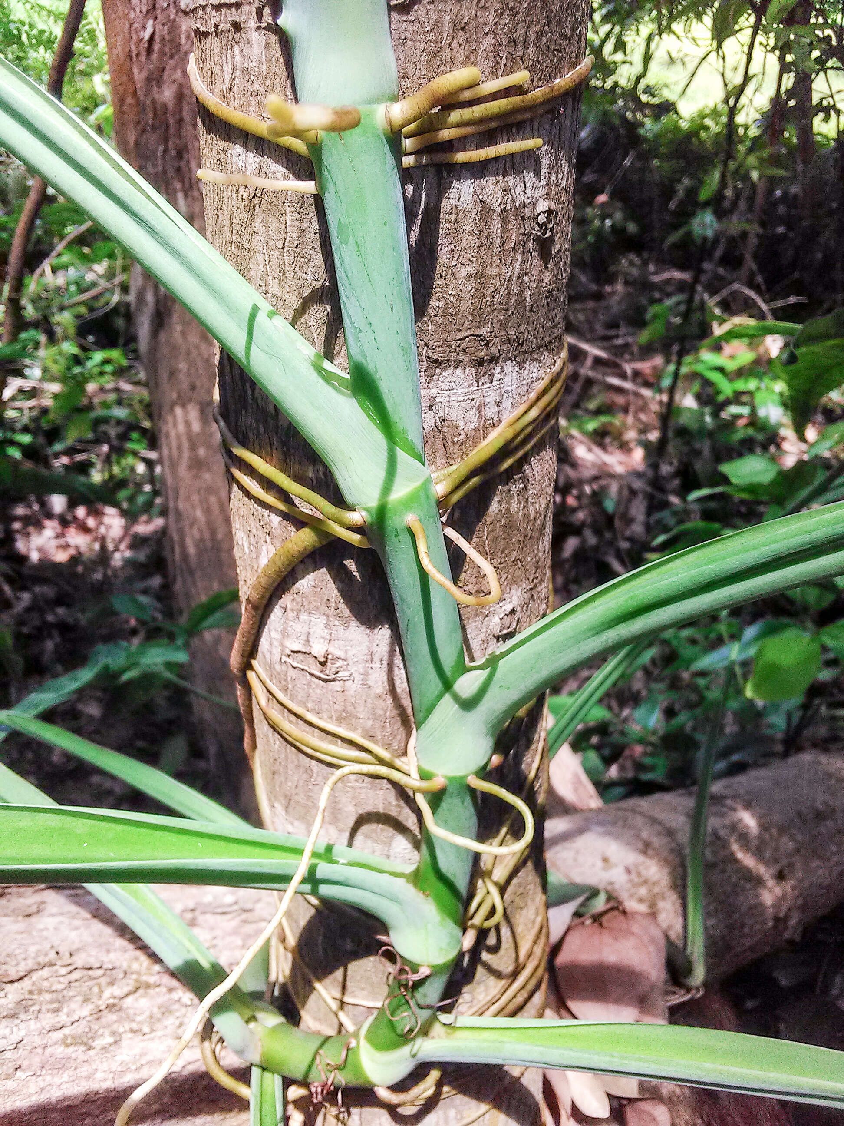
> How much farther into the scene does the bright green leaf in background near column 784, row 666 lie than the yellow aerial root near column 442, row 577?
A. 30 cm
B. 16 cm
C. 58 cm
A.
> Range to the surface at column 400, row 743?
A. 20 cm
B. 44 cm
B.
> Distance of the aerial root near column 501, row 105 from the lens?
A. 36 cm
B. 23 cm
C. 57 cm
A.
> How far into the scene is the surface at column 398, row 528, counting from the camera?
A. 19 cm
B. 37 cm
B.
> Is the surface at column 54, row 151 more distant from the camera than 50 cm?
A. No
B. Yes
A.
